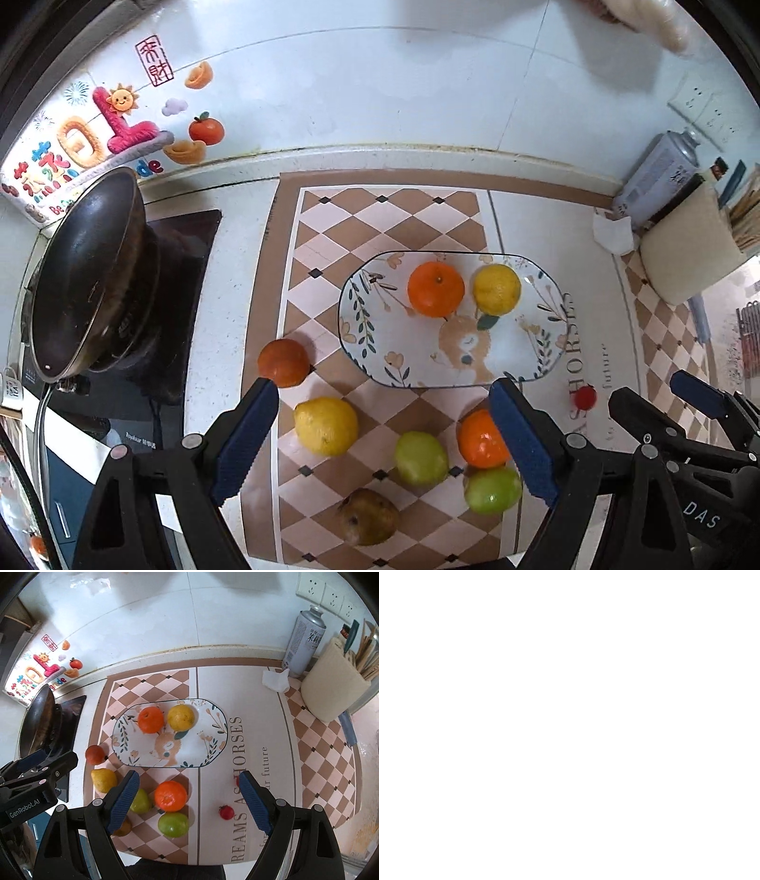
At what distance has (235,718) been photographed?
331 mm

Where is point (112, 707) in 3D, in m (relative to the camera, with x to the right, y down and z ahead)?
(-0.234, -0.079, 0.402)

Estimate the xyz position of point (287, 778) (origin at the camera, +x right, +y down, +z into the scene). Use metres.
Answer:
(0.224, 0.102, 0.262)

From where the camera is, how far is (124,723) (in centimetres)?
35.3

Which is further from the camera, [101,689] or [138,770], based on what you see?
[101,689]

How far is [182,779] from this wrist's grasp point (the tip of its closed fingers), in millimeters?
184

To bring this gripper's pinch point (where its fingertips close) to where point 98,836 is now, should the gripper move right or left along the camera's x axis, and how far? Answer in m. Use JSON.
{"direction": "left", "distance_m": 0.043}

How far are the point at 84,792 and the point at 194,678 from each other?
46.0cm

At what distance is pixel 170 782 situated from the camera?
26.7 cm

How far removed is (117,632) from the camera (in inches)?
11.84

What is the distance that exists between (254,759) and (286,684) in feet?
0.708

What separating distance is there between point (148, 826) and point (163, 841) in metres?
0.049

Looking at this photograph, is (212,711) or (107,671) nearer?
(212,711)

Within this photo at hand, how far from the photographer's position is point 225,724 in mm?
298

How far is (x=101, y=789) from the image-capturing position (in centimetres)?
26.7

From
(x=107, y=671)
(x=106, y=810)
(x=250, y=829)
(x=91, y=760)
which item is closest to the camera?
(x=106, y=810)

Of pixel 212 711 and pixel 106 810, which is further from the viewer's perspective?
pixel 212 711

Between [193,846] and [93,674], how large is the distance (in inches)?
24.35

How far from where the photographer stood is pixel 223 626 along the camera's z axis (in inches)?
11.90

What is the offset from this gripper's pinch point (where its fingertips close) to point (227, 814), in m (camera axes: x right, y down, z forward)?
(0.075, 0.119, 0.112)

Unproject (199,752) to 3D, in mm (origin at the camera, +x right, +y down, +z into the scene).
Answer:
(23, 41, 307)

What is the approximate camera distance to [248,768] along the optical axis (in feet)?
0.944

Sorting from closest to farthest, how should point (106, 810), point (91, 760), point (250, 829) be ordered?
1. point (106, 810)
2. point (250, 829)
3. point (91, 760)

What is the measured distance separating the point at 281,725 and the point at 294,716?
0.183 ft

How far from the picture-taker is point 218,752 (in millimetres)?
284

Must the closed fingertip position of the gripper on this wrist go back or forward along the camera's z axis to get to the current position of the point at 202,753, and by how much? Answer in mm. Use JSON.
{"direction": "forward", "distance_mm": 174}

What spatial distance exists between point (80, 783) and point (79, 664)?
0.415 m
